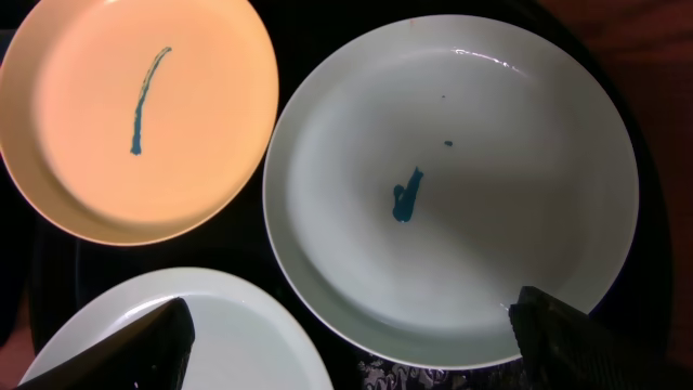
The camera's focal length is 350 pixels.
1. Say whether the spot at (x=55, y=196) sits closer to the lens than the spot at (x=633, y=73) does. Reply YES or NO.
NO.
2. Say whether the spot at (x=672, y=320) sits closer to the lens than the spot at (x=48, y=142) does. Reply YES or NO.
YES.
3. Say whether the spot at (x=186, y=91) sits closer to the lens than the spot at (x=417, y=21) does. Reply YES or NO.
NO.
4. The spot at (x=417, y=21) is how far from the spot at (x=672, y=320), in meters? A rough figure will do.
0.20
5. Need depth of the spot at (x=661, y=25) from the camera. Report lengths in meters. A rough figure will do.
0.19
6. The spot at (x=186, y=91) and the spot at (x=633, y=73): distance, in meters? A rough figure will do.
0.27
